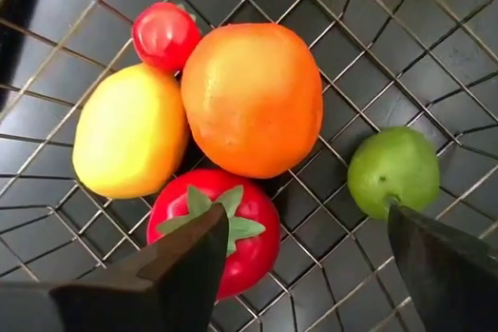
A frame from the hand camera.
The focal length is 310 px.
what's the real distance the orange fruit seen at x=251, y=94 to the lime seen at x=392, y=170
In cm, please.
Answer: roughly 7.5 cm
How much jaw opening does the orange fruit seen at x=251, y=94 require? In cm, please.
Answer: roughly 6.5 cm
Please give distance of the small red fruit seen at x=165, y=32 from the lemon seen at x=127, y=132. In cm, please.
Answer: roughly 5.2 cm
